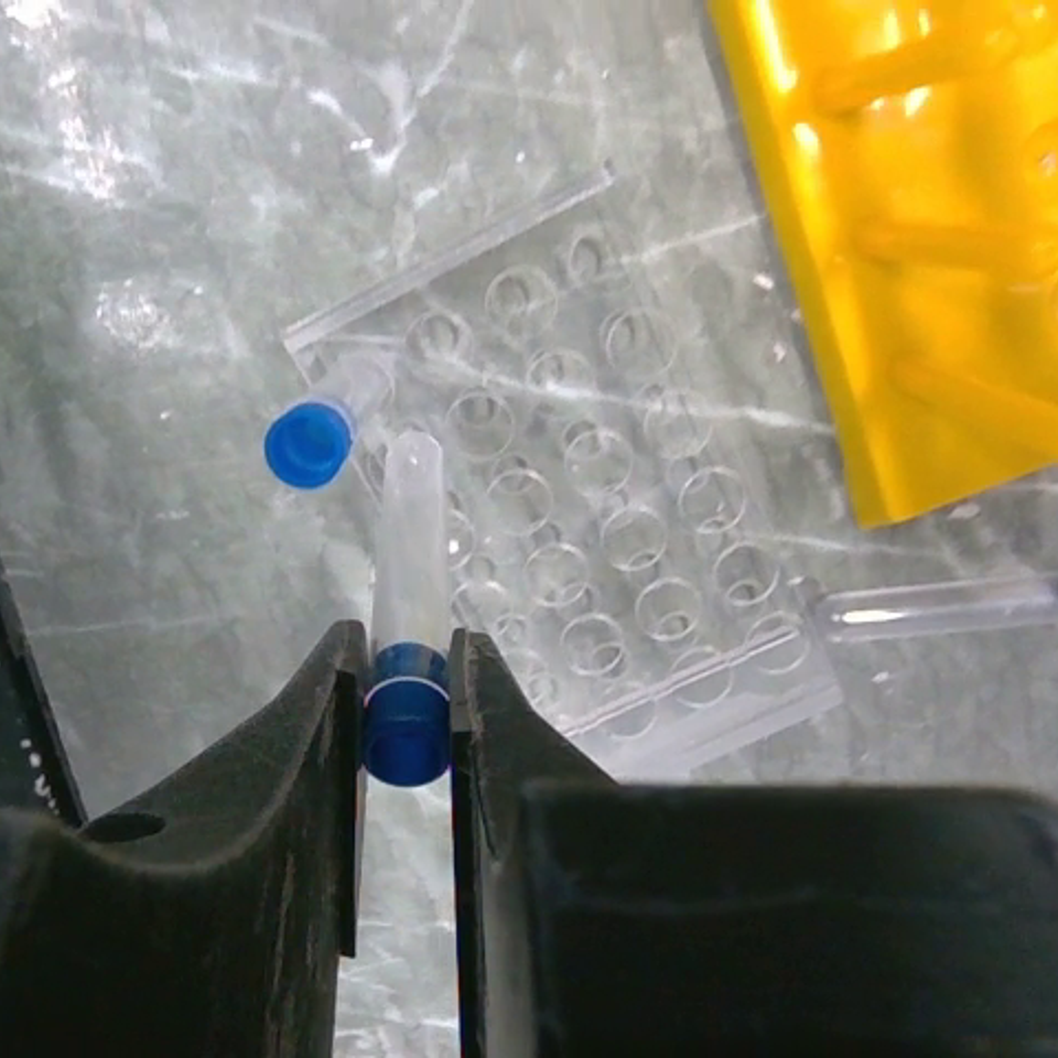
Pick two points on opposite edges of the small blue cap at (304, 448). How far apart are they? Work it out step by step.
True size ≈ 2.0 cm
Endpoints: (277, 476), (341, 412)
Apparent size = √((341 − 277)² + (476 − 412)²) = 91 px
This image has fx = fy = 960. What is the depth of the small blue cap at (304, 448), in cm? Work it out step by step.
Distance = focal length × true size / apparent size = 960 × 2.0 / 91 = 21.1 cm
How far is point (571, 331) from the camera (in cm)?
23.0
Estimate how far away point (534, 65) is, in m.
0.212
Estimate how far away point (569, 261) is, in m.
0.225
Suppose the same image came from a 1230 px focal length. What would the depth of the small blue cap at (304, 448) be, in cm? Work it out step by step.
Distance = focal length × true size / apparent size = 1230 × 2.0 / 91 = 27.0 cm
